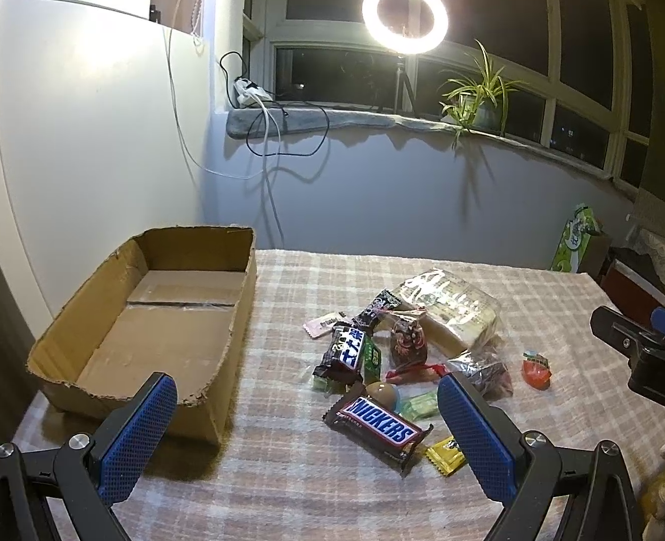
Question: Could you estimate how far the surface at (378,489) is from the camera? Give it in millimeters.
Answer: Estimated at 169 mm.

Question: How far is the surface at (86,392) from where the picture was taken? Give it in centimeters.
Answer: Its depth is about 13.8 cm.

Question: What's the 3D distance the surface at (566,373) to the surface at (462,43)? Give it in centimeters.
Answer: They're about 158.2 cm apart.

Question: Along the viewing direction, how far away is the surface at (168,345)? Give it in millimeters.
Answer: Close to 265 mm.

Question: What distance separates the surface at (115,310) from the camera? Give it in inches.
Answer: 11.2 in or so.

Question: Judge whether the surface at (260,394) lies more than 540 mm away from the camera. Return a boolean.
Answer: False

